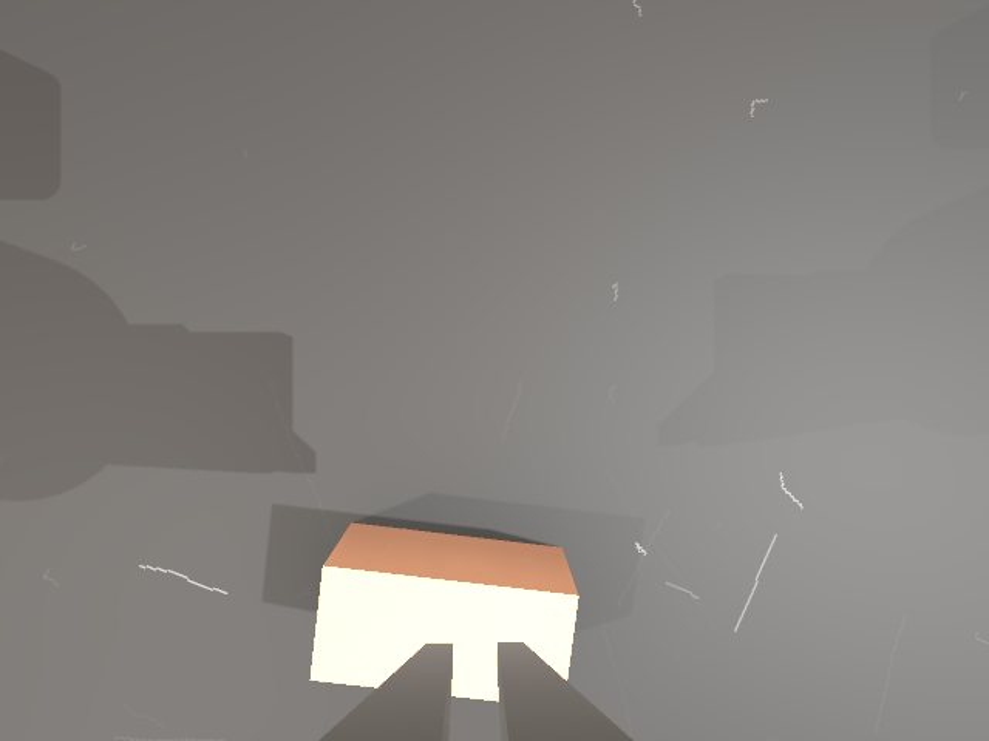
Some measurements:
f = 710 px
Question: Does pixel (580, 547) lie left or right of the jaws?
[A] left
[B] right
Answer: [B]

Question: Relative to my fingertips, how far to the side is the block in cm?
Answer: Left: 0.9 cm

Question: How much space is there between your fingertips and pixel (226, 150)?
[A] 45.6 cm
[B] 15.3 cm
[C] 26.4 cm
[D] 8.9 cm
Answer: [B]

